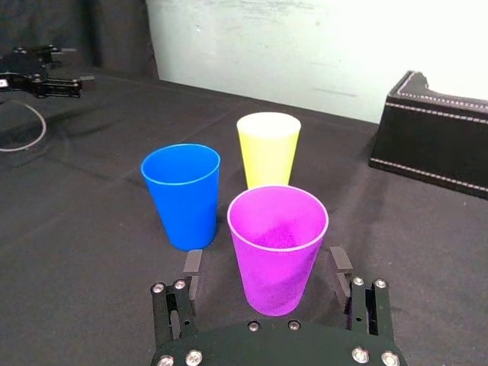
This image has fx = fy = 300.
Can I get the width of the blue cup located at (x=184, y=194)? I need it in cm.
Roughly 5.2 cm

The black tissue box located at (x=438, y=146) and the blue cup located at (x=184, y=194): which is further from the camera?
The black tissue box

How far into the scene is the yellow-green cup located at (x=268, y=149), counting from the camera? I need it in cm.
Roughly 28.4 cm

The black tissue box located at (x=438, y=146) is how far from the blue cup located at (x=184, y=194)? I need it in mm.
Roughly 284 mm

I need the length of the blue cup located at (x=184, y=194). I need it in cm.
Roughly 9.4 cm

